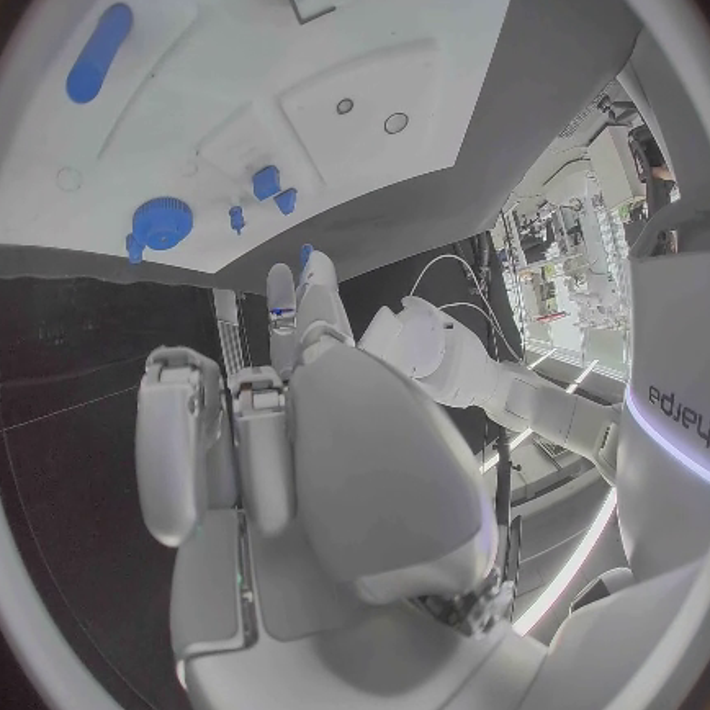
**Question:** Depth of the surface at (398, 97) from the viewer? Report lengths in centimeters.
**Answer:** About 12.4 centimeters from the camera.

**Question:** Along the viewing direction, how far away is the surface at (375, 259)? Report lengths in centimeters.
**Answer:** About 61.0 centimeters from the camera.

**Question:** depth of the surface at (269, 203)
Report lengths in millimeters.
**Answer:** It's about 216 millimeters away.

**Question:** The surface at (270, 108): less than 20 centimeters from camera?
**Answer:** Yep

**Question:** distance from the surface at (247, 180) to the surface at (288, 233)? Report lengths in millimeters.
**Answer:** The distance is about 141 millimeters.

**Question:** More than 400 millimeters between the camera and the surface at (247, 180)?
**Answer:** Nope

